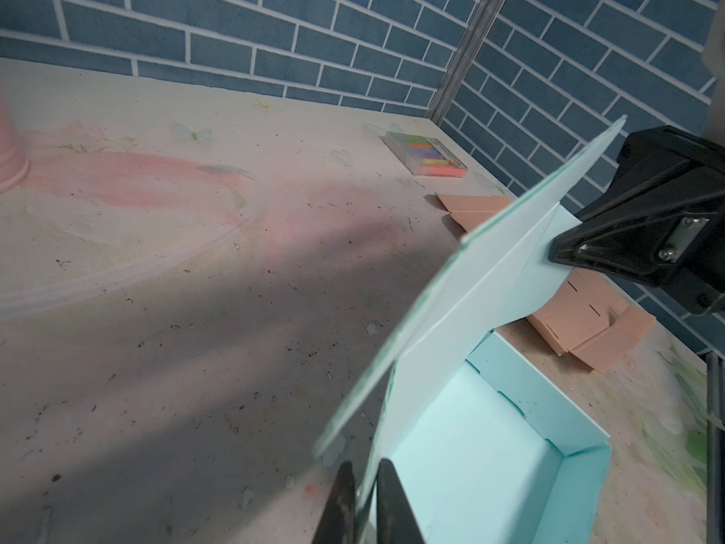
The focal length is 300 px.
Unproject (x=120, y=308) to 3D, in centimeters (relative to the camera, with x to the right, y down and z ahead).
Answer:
(-16.0, 2.2, 20.1)

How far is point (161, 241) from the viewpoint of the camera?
24.8 cm

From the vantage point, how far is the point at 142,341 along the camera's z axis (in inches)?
7.57

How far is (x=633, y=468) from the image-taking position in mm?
282

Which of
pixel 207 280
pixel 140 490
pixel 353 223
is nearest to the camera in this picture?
pixel 140 490

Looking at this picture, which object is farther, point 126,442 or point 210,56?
point 210,56

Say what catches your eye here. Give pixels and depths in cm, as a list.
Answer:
- box [458,470]: 20.3 cm

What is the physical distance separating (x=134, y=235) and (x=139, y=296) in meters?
0.058

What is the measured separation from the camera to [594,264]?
18.8cm

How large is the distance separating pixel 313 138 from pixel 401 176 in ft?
0.479

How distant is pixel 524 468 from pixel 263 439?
0.631 ft

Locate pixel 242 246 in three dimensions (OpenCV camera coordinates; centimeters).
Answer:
(-10.8, -2.0, 27.7)

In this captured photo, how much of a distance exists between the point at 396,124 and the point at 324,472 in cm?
64.4

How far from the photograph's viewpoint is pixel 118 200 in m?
0.260

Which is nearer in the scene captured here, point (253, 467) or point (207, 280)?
point (253, 467)

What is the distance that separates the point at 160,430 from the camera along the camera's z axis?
0.164 metres

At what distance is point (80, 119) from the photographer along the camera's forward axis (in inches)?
12.10

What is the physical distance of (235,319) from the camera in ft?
0.743
